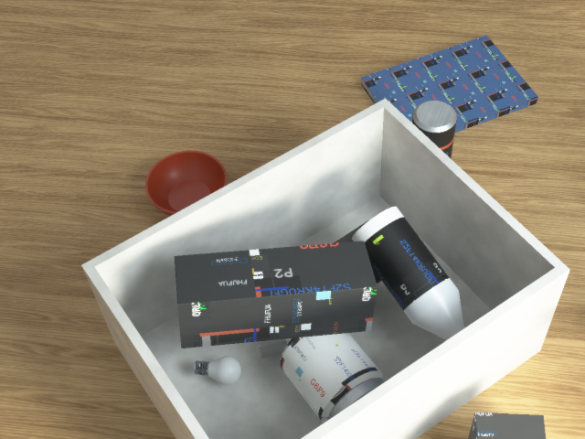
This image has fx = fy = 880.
Say whether point column 119, row 130 is located less than 2 m from the camera that shot this. Return a boolean. Answer: true
Report the depth difference of the bowl near column 184, row 180 with respect to the bottle near column 411, row 273. (in meters) Number only. Answer: 0.240
depth from camera for the book near column 455, row 82
(in meters) Number only. Answer: 1.270
